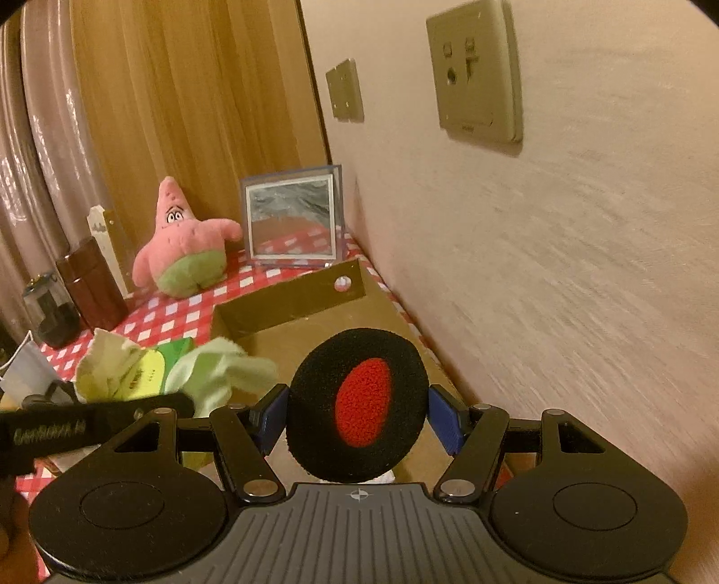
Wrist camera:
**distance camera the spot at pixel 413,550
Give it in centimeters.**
About 4.4cm

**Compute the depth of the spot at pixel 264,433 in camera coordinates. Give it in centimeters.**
About 10.9cm

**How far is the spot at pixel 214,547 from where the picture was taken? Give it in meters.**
About 0.041m

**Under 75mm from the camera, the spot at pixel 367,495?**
Yep

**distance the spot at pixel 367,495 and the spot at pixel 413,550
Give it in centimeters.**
About 1.7cm

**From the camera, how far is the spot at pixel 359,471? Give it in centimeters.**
About 13.4cm

